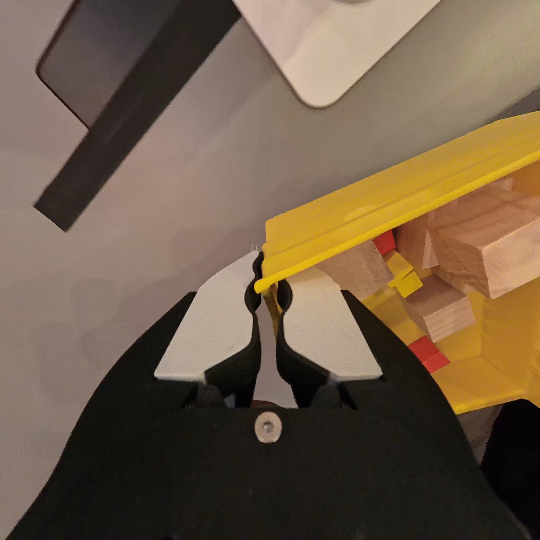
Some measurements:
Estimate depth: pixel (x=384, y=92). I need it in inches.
9.6
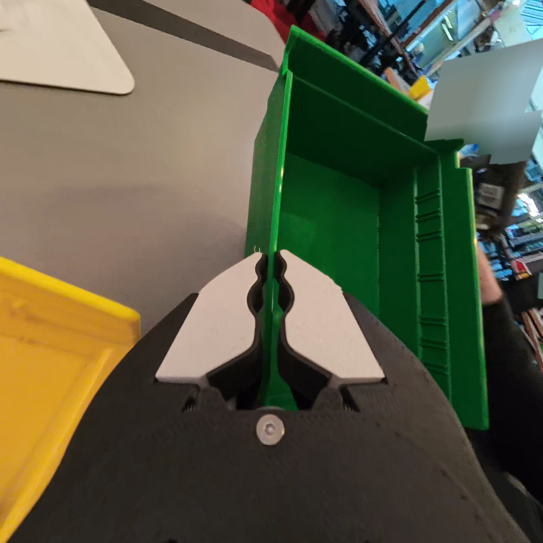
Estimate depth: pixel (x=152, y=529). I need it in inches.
1.5
